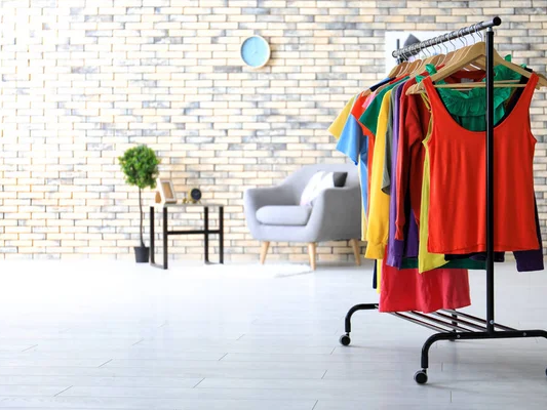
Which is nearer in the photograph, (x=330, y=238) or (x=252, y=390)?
(x=252, y=390)

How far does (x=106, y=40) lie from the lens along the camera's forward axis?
23.0 feet

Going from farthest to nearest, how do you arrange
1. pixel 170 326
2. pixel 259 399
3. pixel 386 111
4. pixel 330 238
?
1. pixel 330 238
2. pixel 170 326
3. pixel 386 111
4. pixel 259 399

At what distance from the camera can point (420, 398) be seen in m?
2.27

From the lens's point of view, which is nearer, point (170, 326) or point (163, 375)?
point (163, 375)

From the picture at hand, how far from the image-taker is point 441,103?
8.50 ft

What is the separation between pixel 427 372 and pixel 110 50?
17.0 feet

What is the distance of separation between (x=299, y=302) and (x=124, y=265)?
255cm

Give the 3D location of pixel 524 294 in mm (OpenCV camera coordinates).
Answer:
(1478, 528, 4629)

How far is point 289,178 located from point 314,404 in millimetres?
4562

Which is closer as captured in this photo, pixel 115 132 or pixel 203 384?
pixel 203 384

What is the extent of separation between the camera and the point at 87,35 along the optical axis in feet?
23.0

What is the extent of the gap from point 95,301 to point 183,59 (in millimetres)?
3127

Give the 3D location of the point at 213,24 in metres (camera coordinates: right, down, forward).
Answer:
(-0.52, -1.59, 6.94)

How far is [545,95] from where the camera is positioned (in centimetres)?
677

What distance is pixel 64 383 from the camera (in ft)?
8.12

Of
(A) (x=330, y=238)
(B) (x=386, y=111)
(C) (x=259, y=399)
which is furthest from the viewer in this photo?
(A) (x=330, y=238)

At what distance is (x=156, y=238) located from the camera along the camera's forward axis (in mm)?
7062

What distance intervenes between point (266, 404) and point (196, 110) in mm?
4994

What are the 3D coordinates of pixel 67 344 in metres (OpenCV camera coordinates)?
(-0.81, 0.55, 3.12)

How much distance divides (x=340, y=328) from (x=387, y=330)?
0.71 feet

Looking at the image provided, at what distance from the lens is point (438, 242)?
2575 millimetres

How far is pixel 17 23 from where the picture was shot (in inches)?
277
